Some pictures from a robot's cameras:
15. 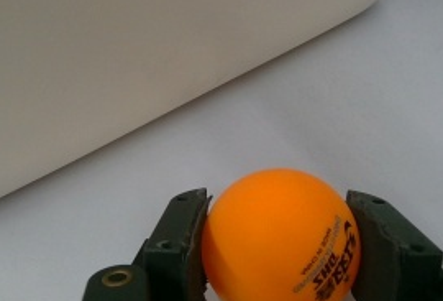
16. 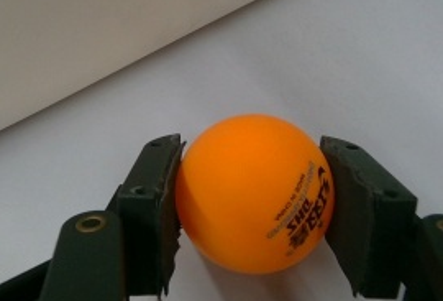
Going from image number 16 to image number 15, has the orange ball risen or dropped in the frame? Dropped.
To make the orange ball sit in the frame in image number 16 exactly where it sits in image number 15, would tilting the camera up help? Yes.
